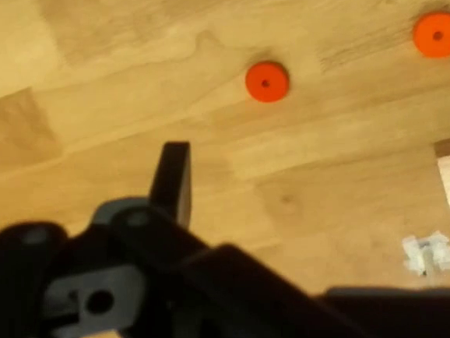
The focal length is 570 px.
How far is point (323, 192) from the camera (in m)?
0.53
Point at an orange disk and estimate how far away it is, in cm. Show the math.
Position in the image: (265, 75)
Edge pixels: (245, 82), (288, 82)
Apparent size = 288 − 245 = 43 px
Physical size ≈ 3.6 cm
Depth = focal length × physical size / apparent size = 570 × 3.6 / 43 = 47.7 cm
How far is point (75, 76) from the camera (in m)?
0.53
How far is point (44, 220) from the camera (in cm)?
60.4
